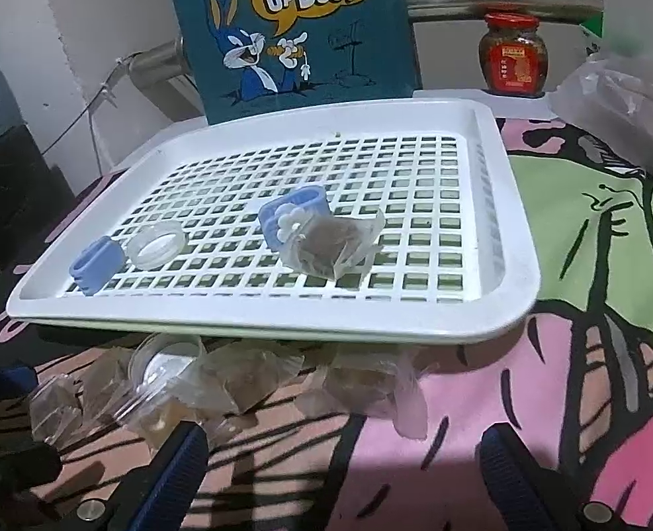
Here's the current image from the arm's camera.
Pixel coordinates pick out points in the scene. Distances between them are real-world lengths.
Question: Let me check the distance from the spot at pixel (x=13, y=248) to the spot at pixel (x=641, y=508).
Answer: Approx. 65.8 centimeters.

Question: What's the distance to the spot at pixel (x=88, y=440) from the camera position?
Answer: Approx. 16.0 centimeters.

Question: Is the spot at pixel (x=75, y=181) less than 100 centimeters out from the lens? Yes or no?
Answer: Yes.

